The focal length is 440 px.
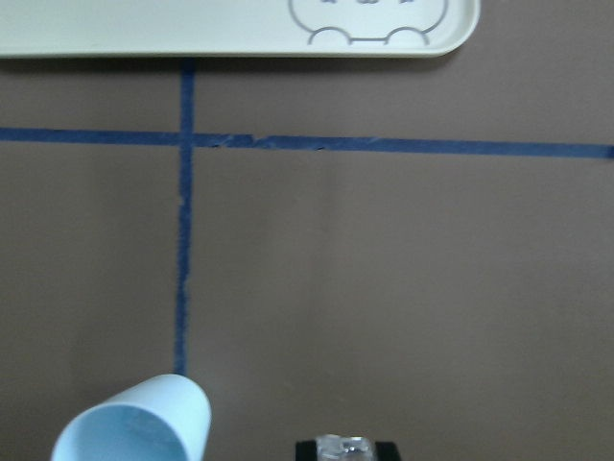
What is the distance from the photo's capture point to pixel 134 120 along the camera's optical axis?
0.323 metres

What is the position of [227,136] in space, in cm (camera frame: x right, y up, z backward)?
(-5.8, 6.7, -32.1)

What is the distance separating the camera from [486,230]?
0.318 metres

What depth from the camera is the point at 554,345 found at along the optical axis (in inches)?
12.45

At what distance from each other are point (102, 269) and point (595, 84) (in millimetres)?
380

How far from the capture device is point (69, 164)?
323 mm

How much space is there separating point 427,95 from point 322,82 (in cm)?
7.6

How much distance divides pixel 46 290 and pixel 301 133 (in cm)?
21.8

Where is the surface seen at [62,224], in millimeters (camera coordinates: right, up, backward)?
(-179, 4, -323)

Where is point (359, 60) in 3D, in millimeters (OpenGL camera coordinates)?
(37, 121, -320)

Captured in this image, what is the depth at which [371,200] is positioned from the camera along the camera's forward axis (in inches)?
12.57

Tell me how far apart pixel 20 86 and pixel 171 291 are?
0.613ft

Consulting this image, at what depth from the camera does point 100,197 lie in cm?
32.3

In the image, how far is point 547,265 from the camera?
317 millimetres

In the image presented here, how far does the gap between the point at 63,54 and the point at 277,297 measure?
23.1cm

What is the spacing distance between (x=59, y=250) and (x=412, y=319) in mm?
260

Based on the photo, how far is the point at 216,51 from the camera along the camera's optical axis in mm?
312

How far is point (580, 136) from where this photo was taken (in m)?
0.317
